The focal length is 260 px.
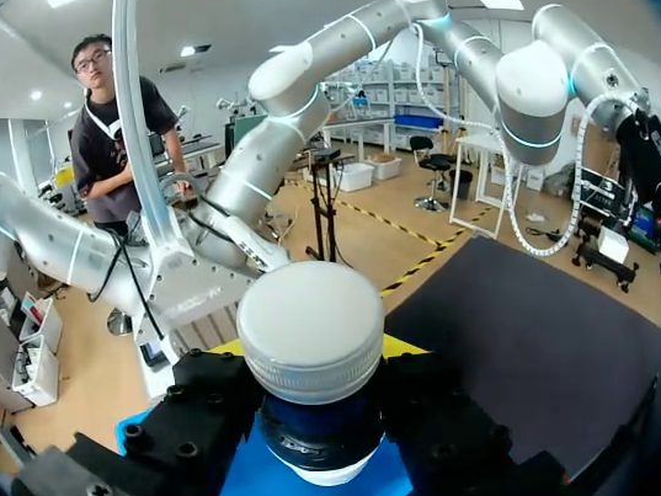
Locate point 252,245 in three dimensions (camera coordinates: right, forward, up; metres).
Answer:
(-0.130, 0.426, 0.004)

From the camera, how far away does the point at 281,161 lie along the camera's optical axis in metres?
0.475

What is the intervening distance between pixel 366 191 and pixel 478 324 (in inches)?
99.62

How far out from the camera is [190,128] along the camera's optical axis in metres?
4.707

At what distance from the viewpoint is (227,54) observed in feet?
13.152

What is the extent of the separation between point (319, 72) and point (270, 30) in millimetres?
4684

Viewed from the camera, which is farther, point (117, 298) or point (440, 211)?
point (440, 211)

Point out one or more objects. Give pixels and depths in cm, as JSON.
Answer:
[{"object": "bottle", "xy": [310, 335], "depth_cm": 6.8}]

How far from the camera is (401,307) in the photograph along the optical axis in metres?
0.354

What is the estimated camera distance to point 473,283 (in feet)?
1.232

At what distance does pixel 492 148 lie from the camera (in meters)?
1.524

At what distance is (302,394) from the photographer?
0.225 ft

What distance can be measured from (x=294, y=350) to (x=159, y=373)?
0.952 metres

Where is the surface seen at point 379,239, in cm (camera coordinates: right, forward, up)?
(36.4, 191.1, 6.3)

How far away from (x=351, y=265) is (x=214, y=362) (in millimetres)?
1607

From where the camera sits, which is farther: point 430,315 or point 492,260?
point 492,260

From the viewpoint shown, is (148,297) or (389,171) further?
(389,171)

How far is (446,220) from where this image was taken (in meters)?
2.075
